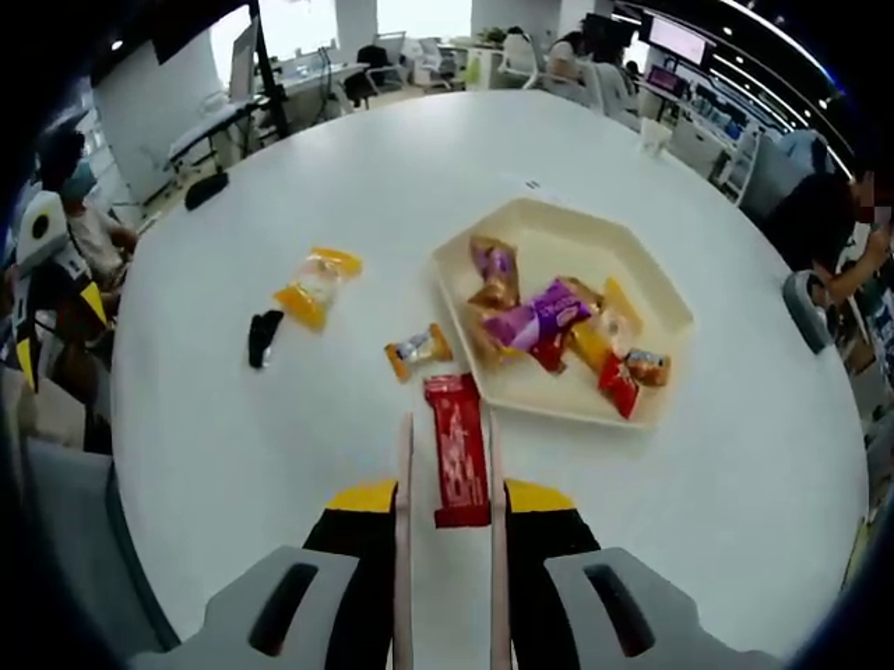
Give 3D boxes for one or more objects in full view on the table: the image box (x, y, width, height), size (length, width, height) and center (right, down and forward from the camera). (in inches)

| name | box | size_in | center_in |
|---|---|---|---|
| yellow snack packet | [274, 247, 88, 85] | [2.7, 1.9, 0.8] | [-4.1, -1.6, 8.8] |

